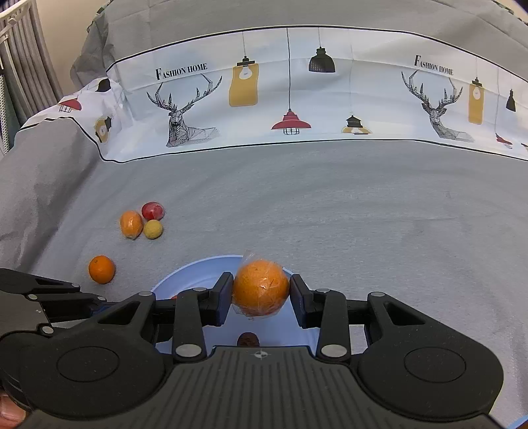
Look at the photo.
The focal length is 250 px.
Does a 2 centimeters opening suffice to grasp the plastic-wrapped orange across its width?
(A) Yes
(B) No
(B)
Please tell me the depth of the plastic-wrapped orange as seen from the camera.
(A) 12.7 centimeters
(B) 19.9 centimeters
(C) 8.1 centimeters
(A)
